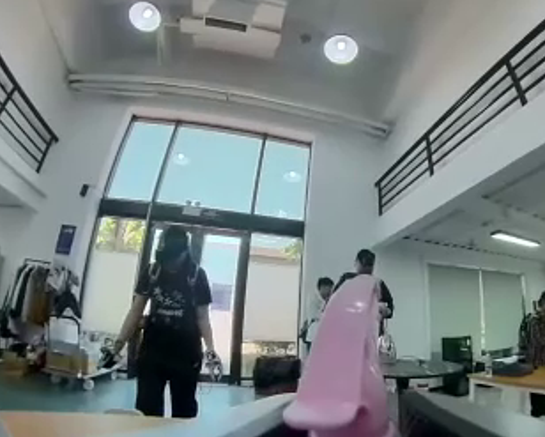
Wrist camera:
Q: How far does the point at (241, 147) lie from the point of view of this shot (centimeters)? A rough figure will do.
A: 500 cm
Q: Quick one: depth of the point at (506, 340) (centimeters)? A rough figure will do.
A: 368 cm
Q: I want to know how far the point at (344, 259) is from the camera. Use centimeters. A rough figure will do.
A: 409 cm
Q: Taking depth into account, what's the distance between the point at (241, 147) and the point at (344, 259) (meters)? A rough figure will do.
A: 2.69 m
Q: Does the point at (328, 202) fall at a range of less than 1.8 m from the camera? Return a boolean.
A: false
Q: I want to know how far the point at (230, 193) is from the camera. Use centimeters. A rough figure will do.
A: 463 cm
